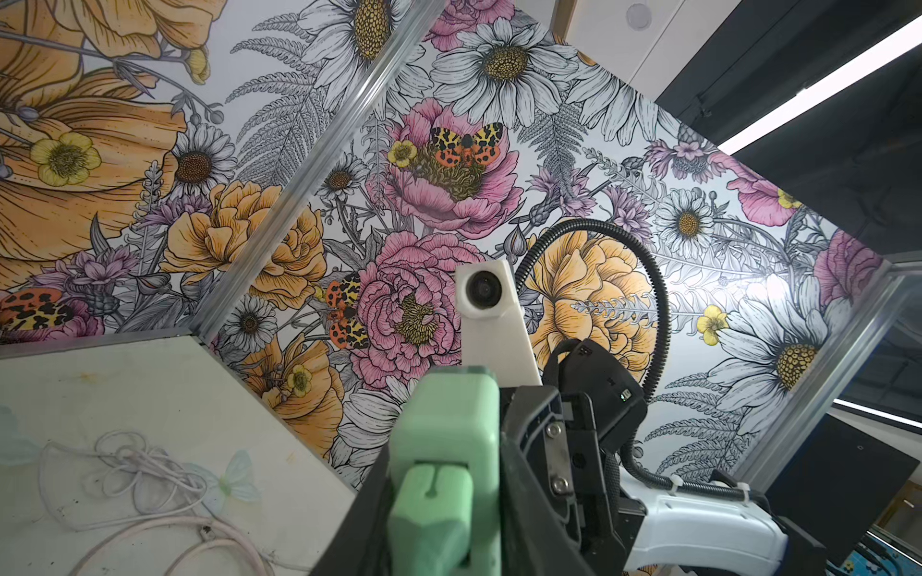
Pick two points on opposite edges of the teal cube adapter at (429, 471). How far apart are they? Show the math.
Actual size ≈ 2.5 cm
Endpoints: (389, 472), (498, 471)
Apparent size = √((498 − 389)² + (472 − 471)²) = 109 px
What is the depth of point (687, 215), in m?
0.64
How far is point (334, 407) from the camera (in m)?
0.70
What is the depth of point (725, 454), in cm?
61.7
